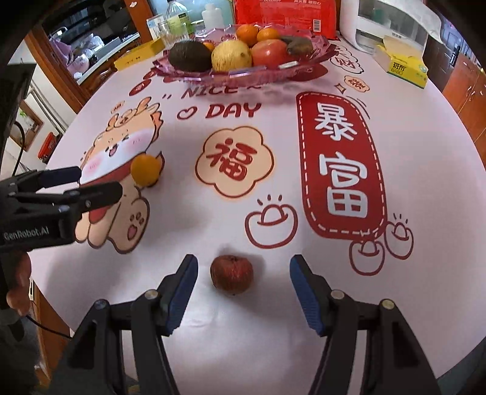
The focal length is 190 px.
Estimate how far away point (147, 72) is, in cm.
33.4
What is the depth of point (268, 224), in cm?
15.6
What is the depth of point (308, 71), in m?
0.24
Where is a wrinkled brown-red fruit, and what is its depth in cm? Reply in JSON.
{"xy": [231, 273], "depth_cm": 12.0}
